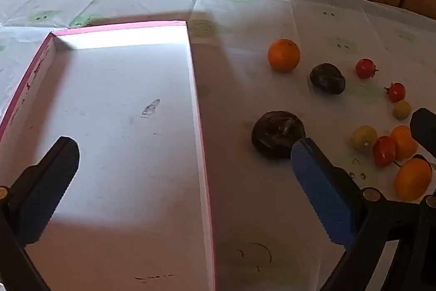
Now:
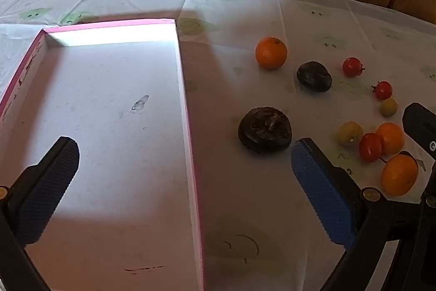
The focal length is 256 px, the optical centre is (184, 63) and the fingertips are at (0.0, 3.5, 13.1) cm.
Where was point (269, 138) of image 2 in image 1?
[283, 143]
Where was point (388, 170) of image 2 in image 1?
[402, 175]
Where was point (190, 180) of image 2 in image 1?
[202, 187]
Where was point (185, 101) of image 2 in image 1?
[197, 105]
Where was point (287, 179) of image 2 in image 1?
[292, 182]
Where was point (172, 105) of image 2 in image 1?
[184, 110]
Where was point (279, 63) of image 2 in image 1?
[292, 65]
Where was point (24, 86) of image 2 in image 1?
[32, 90]
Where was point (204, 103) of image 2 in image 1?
[217, 108]
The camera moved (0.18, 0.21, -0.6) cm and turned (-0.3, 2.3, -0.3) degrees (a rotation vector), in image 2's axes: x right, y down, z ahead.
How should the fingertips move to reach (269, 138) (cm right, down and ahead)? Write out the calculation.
Match in image 1: (283, 143)
Lens distortion: too large to triangulate
Depth by eye ~ 20.1 cm
Right of the camera ~ 7.2 cm
Down from the camera ~ 6.3 cm
From the fingertips = (right, down, depth) - fingertips = (7.2, 6.3, 20.1) - (0.0, 3.5, 13.1) = (7.2, 2.8, 7.0) cm
Between the fingers? no
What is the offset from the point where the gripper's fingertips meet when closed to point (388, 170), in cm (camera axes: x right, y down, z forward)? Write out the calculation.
Match in image 1: (402, 175)
Lens distortion: too large to triangulate
Depth by eye ~ 16.6 cm
Right of the camera ~ 19.1 cm
Down from the camera ~ 10.1 cm
From the fingertips = (right, down, depth) - fingertips = (19.1, 10.1, 16.6) - (0.0, 3.5, 13.1) = (19.1, 6.6, 3.5) cm
Between the fingers? no
